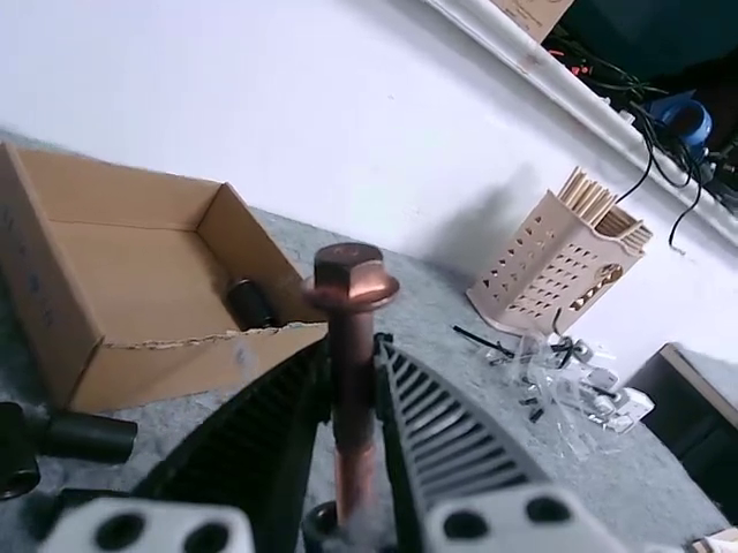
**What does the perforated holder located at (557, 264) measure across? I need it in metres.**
Roughly 0.154 metres.

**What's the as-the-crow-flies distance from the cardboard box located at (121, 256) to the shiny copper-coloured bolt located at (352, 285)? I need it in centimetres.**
Looks like 27.1 centimetres.

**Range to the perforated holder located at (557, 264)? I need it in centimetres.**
I'd say 57.1 centimetres.

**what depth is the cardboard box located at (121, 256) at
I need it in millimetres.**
It's 339 millimetres away.

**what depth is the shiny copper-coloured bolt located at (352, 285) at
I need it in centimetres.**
Approximately 11.9 centimetres.

